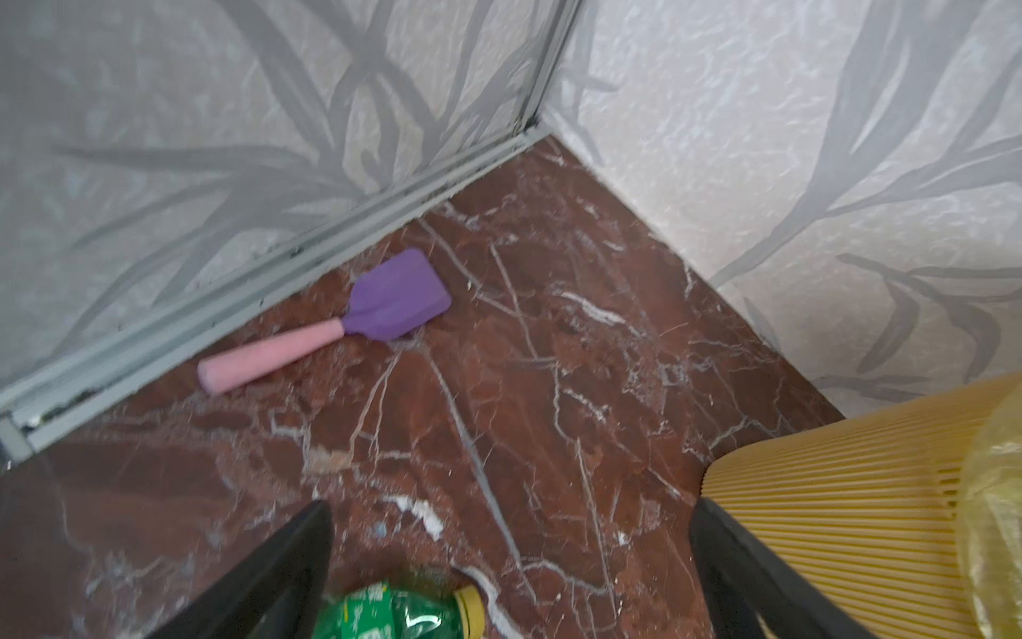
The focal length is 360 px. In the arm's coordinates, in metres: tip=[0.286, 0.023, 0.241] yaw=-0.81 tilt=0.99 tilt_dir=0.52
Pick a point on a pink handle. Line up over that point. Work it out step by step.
Pink handle: pixel (279, 354)
Going straight down, the gripper lands at: (405, 523)
Gap right in the picture ≈ -0.115 m
Gap up in the picture ≈ 0.114 m
Picture right, in the arm's axes = (cos(yaw), sin(yaw)) = (cos(-0.81), sin(-0.81)) = (0.689, -0.724)
Picture up, in the arm's axes = (-sin(yaw), cos(yaw)) = (0.724, 0.689)
Move = gap right × picture right + gap up × picture up = -0.115 × (0.689, -0.724) + 0.114 × (0.724, 0.689) = (0.003, 0.162) m
New position = tip + move = (0.286, 0.023) + (0.003, 0.162) = (0.289, 0.185) m
Distance to move = √(0.003² + 0.162²) = 0.162 m
Already lined up (within 0.02 m)? 0.162 ≥ 0.02, so no
